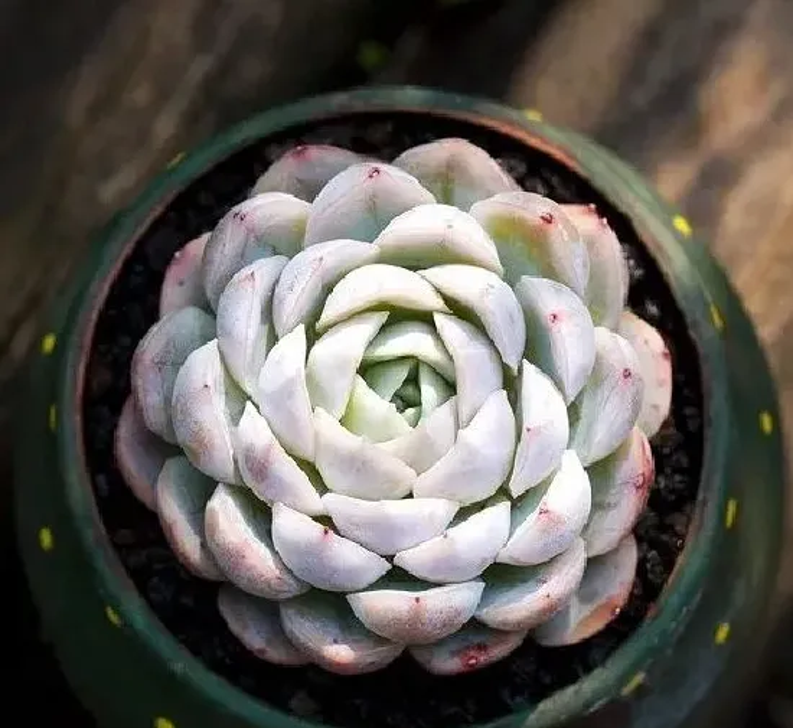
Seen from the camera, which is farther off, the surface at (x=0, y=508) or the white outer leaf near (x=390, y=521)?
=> The surface at (x=0, y=508).
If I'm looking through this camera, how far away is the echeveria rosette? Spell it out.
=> Thirty-one centimetres.
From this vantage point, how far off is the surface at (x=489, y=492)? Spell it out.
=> Thirty centimetres.
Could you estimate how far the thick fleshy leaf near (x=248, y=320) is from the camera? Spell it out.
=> Thirty-one centimetres.
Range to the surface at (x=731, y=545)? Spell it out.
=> Thirty-five centimetres.
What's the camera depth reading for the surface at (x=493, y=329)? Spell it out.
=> Thirty centimetres.
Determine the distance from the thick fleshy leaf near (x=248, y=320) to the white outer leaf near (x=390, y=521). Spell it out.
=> Four centimetres.
